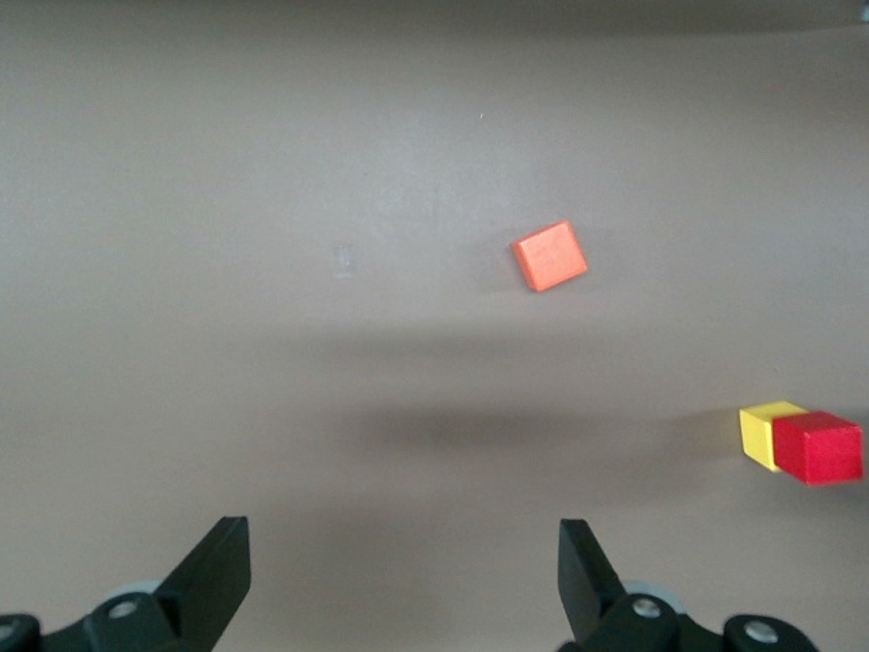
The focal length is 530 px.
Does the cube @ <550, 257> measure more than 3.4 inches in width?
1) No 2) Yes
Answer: 1)
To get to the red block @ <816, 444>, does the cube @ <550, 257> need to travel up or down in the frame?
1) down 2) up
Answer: 1)
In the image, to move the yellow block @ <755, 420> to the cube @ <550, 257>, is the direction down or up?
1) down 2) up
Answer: 2)
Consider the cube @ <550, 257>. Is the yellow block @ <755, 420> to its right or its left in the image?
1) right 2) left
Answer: 1)
